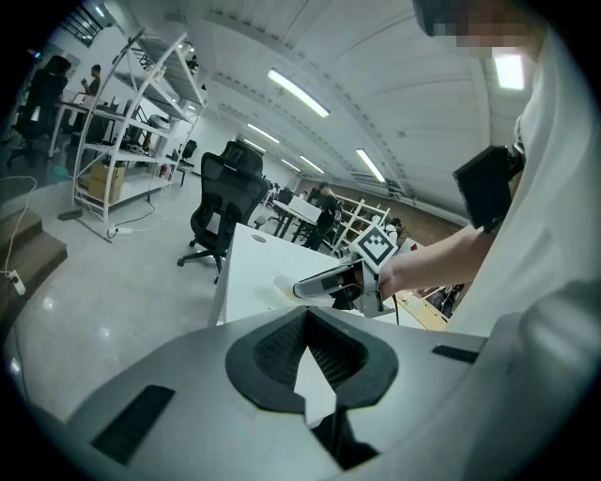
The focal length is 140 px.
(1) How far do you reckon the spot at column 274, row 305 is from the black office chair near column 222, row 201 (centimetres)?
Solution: About 91.2cm.
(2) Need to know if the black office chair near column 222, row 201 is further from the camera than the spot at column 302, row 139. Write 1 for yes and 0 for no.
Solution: 0
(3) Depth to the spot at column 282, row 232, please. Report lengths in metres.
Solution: About 2.577m.
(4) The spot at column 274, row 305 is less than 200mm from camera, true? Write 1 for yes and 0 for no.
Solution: 0
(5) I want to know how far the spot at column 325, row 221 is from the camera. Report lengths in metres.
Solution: About 2.391m.
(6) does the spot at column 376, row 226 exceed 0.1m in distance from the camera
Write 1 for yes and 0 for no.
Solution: 1
